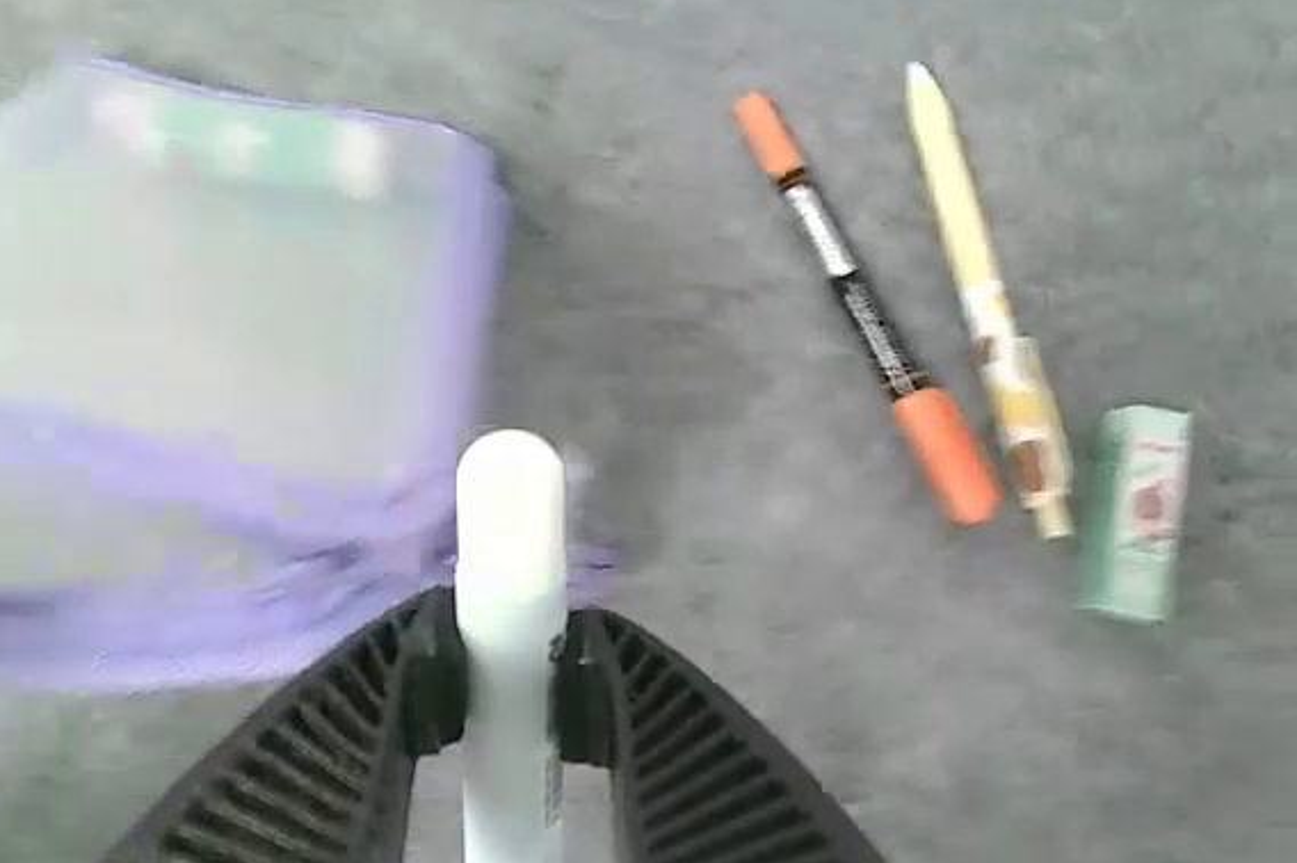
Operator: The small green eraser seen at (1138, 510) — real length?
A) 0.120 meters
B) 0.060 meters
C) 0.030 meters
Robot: B
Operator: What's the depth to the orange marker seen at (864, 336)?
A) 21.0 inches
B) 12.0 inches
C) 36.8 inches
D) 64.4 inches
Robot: B
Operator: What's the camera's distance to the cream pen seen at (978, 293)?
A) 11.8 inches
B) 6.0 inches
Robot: A
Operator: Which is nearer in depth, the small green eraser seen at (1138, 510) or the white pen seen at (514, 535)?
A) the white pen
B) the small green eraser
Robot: A
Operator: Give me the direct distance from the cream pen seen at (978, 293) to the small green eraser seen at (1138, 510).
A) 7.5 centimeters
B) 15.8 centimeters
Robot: A
